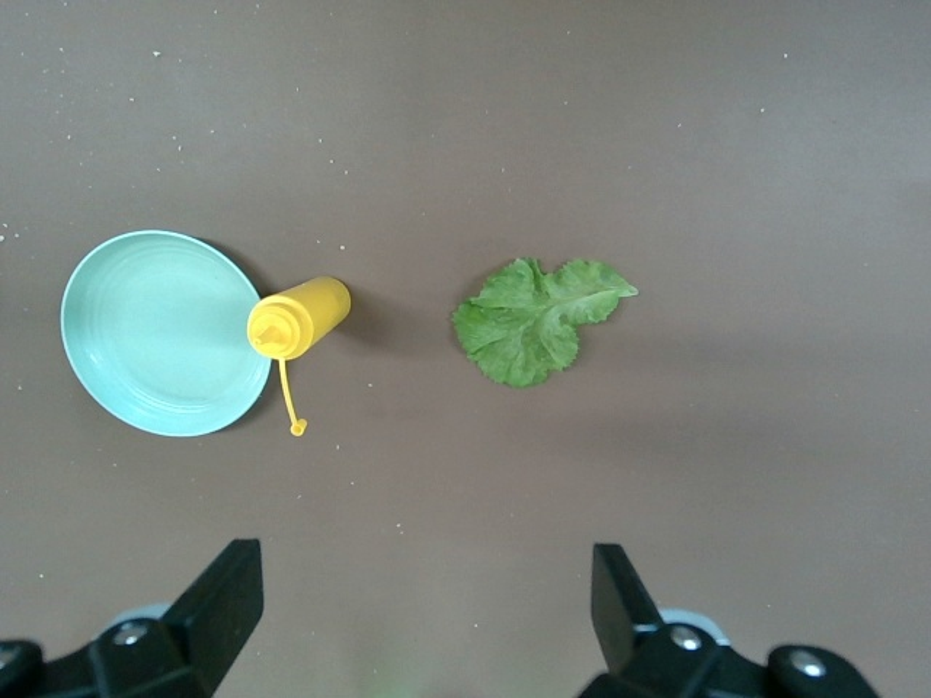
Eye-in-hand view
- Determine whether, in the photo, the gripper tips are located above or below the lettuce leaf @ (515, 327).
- Below
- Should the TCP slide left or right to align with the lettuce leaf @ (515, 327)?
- Right
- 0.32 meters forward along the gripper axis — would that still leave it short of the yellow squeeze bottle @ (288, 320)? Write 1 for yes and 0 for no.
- 0
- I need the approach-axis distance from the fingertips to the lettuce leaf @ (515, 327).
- 377 millimeters
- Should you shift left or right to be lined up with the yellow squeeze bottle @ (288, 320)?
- Left
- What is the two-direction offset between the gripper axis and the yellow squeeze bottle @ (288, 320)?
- Left by 112 millimeters, up by 55 millimeters
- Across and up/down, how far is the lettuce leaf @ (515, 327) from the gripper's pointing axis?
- Right by 58 millimeters, up by 39 millimeters
